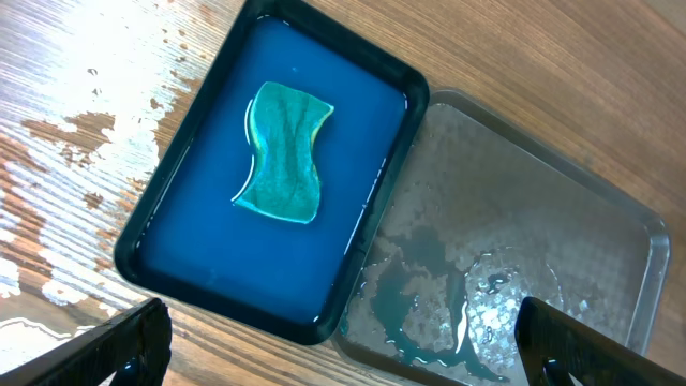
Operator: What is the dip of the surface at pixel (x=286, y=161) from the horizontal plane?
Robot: 0 degrees
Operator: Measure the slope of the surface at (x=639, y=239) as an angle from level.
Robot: 1 degree
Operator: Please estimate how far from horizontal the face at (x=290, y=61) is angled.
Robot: 1 degree
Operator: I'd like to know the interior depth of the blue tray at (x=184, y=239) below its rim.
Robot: 3 cm
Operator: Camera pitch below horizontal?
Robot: 74 degrees
